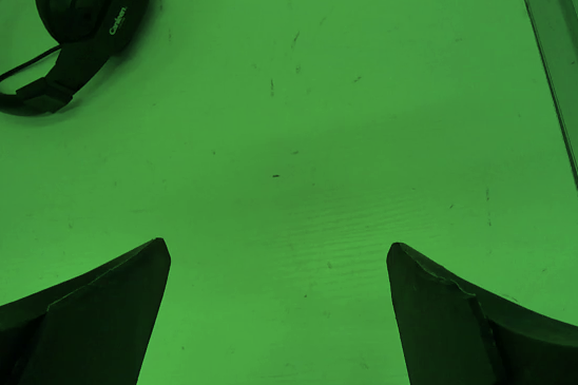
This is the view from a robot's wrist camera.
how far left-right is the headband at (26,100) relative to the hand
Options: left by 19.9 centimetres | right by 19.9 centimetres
left by 19.9 centimetres
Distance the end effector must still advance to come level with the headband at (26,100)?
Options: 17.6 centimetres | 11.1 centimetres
17.6 centimetres
